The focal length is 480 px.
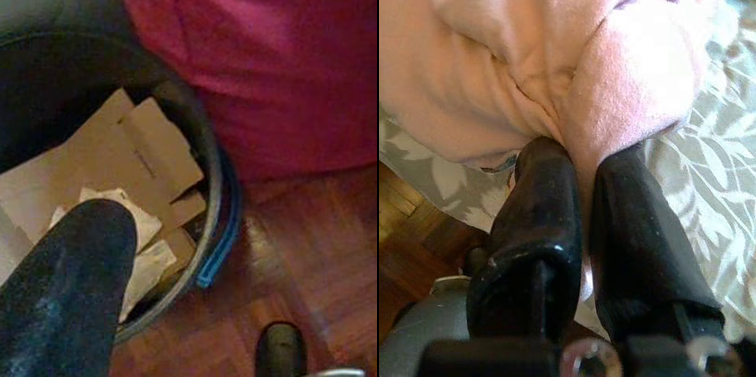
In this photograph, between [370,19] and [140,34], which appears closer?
[370,19]

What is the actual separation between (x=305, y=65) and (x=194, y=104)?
86mm

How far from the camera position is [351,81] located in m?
0.345

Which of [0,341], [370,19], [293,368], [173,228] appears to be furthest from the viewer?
[293,368]

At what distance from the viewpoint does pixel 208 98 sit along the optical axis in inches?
14.81

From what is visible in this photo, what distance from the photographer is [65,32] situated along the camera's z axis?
14.96 inches

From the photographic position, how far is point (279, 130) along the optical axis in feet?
1.385

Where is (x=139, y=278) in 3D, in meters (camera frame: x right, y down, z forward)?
(-0.041, 0.076, 0.405)

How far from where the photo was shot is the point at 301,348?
21.84 inches

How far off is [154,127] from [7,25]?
13.5 cm

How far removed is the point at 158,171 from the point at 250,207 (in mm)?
221

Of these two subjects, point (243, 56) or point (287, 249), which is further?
point (287, 249)

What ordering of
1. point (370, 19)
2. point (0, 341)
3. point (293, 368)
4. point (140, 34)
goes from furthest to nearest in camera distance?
point (293, 368) > point (140, 34) > point (370, 19) > point (0, 341)

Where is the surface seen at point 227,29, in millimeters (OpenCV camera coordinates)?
(24, -99, 293)

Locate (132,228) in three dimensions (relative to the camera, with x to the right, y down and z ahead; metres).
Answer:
(-0.011, 0.008, 0.099)

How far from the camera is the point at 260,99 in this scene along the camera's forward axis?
0.368 metres

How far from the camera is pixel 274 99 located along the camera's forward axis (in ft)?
1.206

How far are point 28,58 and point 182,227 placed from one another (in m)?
0.186

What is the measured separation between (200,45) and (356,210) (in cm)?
35.6

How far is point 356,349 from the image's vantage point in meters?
0.557

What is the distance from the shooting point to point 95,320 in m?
0.077

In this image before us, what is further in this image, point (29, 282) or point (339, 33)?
point (339, 33)

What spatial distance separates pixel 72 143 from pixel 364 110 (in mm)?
275
